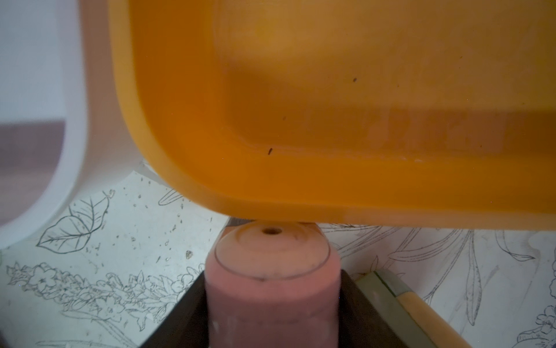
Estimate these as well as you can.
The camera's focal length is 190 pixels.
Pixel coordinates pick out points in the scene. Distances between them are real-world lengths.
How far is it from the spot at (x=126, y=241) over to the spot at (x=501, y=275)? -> 30.4 cm
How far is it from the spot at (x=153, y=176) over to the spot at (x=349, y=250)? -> 16.0 cm
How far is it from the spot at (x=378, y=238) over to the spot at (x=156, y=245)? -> 17.4 cm
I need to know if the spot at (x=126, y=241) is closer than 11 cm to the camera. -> no
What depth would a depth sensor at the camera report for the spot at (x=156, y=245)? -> 15.1 cm
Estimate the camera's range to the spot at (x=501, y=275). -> 16.2 cm
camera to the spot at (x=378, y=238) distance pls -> 15.6 cm
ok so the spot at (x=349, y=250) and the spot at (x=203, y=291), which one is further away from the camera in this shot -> the spot at (x=349, y=250)
